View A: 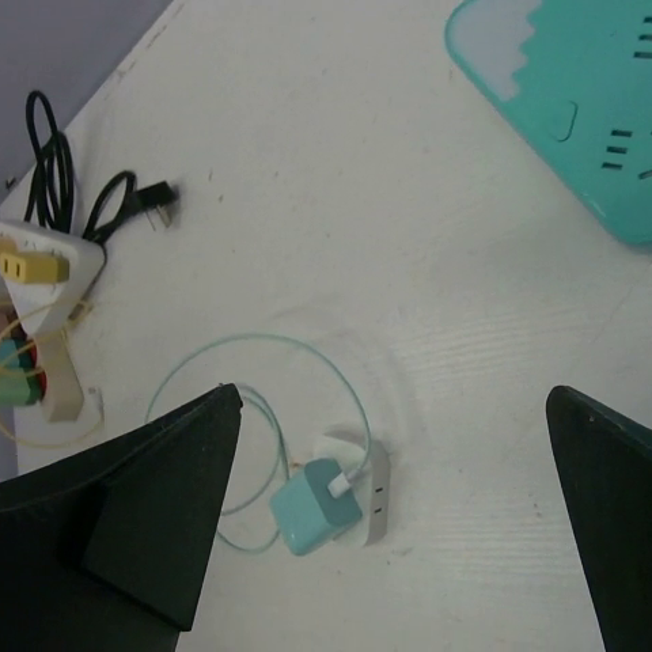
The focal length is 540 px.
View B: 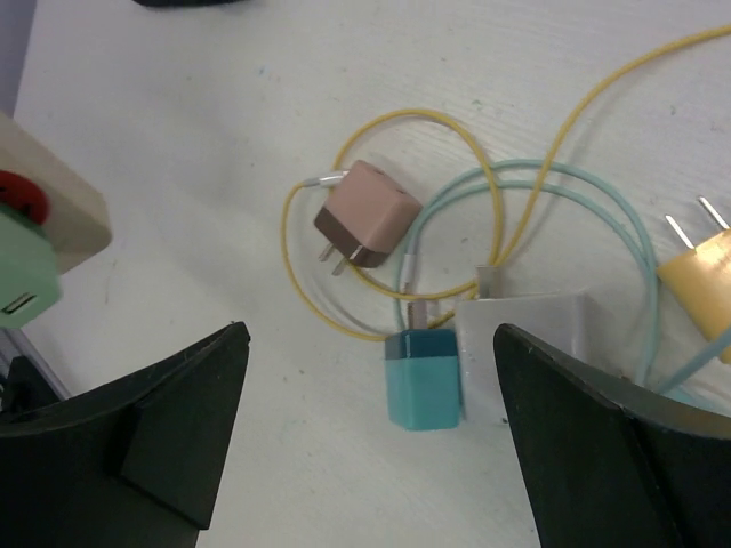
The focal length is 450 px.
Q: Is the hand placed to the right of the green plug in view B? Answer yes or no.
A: yes
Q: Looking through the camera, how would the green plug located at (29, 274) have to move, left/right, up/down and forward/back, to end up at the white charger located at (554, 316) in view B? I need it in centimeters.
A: right 20.2 cm, down 1.7 cm, forward 2.0 cm
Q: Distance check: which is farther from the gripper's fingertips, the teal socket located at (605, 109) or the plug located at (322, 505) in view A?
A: the plug
